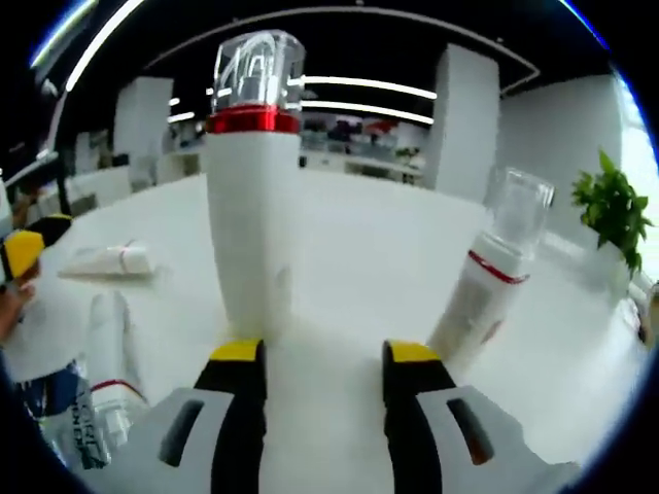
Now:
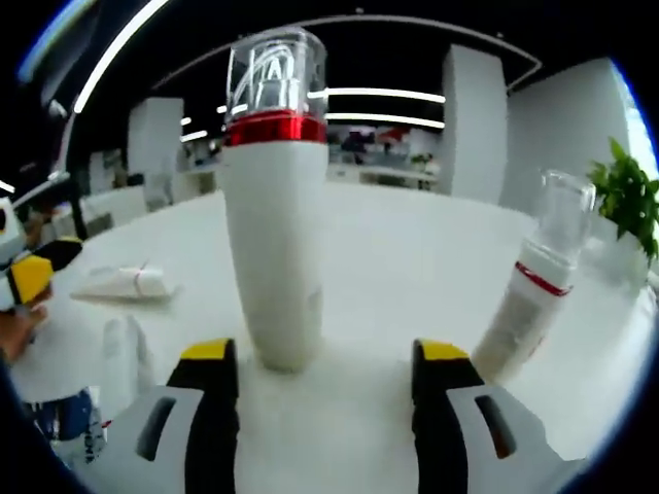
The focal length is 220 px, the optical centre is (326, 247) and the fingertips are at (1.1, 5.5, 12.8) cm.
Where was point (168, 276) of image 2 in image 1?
[151, 254]
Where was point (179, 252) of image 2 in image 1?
[163, 232]
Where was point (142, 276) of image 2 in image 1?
[127, 253]
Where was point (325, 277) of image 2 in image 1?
[301, 261]
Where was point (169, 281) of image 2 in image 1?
[152, 260]
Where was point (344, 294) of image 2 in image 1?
[318, 278]
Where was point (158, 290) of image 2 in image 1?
[142, 267]
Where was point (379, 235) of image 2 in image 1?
[357, 223]
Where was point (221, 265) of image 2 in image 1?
[203, 245]
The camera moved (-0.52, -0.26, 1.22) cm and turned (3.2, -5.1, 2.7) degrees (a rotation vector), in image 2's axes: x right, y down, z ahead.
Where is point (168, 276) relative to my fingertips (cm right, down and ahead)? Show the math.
Match in image 1: (151, 254)
Lens distortion: too large to triangulate
Depth by eye ≈ 15.9 cm
Right of the camera ≈ -14.2 cm
Down from the camera ≈ 2.6 cm
Offset = (right, down, depth) - fingertips = (-14.2, 2.6, 15.9) - (1.1, 5.5, 12.8) = (-15.3, -2.9, 3.1) cm
Between the fingers? no
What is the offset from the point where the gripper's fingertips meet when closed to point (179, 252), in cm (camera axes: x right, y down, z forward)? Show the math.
Match in image 1: (163, 232)
Lens distortion: too large to triangulate
Depth by eye ≈ 25.3 cm
Right of the camera ≈ -20.2 cm
Down from the camera ≈ 0.7 cm
Offset = (right, down, depth) - fingertips = (-20.2, 0.7, 25.3) - (1.1, 5.5, 12.8) = (-21.3, -4.8, 12.5) cm
Between the fingers? no
